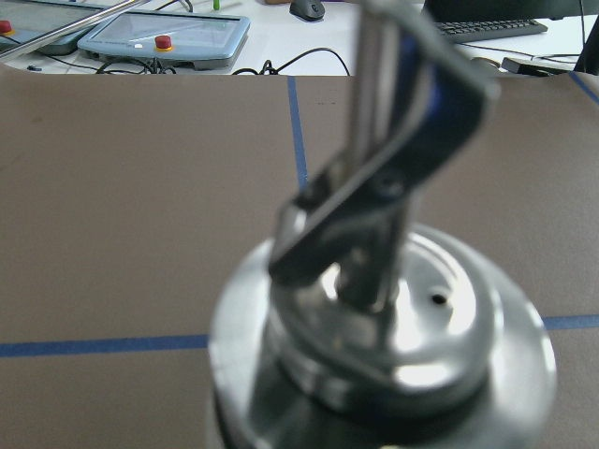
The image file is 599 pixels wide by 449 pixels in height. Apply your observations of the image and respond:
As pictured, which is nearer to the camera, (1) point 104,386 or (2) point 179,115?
(1) point 104,386

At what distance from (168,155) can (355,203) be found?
1.192ft

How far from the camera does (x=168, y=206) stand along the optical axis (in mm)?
379

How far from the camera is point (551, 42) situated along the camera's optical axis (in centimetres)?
101.6

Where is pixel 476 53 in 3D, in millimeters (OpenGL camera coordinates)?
(384, 370, -942)

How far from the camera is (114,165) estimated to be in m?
0.418

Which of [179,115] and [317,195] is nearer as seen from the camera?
[317,195]

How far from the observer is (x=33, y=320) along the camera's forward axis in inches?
11.36

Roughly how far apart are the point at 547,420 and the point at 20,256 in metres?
0.378

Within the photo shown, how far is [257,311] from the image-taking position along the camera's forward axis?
15.2 centimetres

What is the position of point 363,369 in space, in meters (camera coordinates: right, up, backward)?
(0.018, -0.041, -0.122)

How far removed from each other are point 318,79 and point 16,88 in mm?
373

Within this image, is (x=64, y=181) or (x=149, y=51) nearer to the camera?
(x=64, y=181)

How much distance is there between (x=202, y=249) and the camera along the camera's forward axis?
343 millimetres

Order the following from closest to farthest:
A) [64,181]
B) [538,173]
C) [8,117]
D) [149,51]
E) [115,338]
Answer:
[115,338] < [64,181] < [538,173] < [8,117] < [149,51]

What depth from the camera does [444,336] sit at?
0.128 metres

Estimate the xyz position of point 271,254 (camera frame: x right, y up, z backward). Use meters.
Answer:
(-0.009, -0.010, -0.131)

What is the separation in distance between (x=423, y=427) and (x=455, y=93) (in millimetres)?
92

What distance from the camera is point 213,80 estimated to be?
22.12 inches

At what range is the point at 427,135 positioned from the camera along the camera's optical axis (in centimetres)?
9.4

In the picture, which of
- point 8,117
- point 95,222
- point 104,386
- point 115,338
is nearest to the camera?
point 104,386

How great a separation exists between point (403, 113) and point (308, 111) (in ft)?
1.422

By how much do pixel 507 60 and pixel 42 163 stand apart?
798mm
